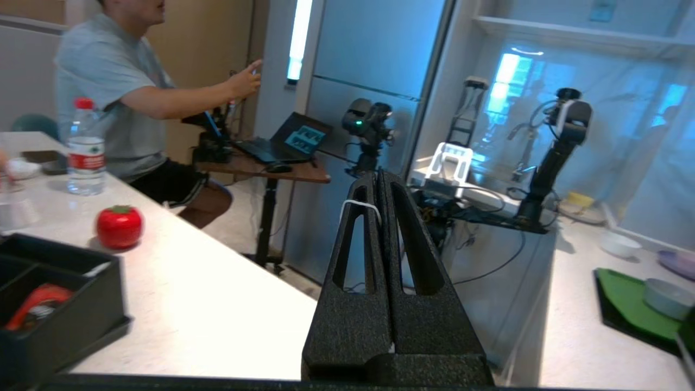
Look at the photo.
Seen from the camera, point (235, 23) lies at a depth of 2.65 m.
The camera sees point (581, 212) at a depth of 1.39 m.
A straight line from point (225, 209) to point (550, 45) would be 1.68 m long.
